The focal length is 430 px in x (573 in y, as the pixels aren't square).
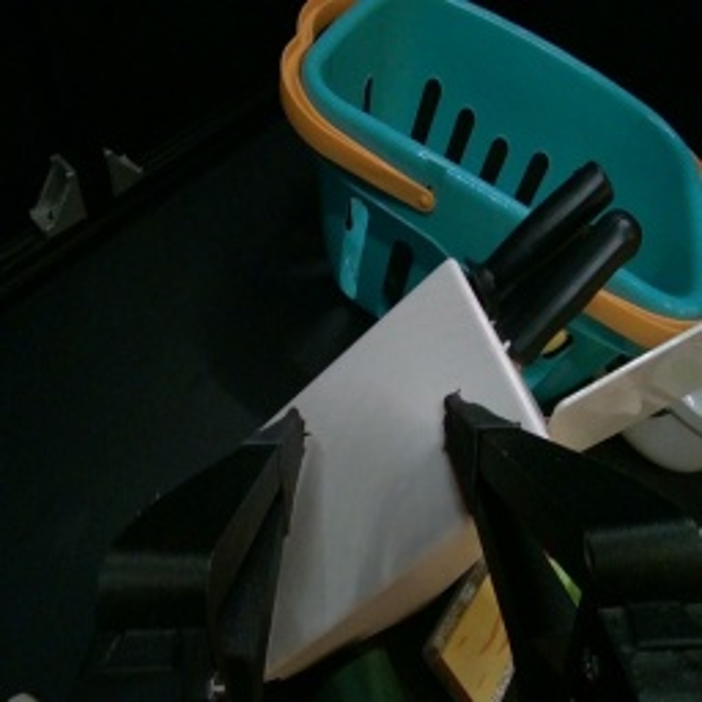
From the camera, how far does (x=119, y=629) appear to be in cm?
7.0

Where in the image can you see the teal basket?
(497, 138)

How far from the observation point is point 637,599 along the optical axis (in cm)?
6.9

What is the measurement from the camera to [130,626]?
0.070 metres

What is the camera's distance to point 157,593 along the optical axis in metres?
0.070

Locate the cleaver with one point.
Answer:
(398, 352)

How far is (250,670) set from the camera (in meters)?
0.098
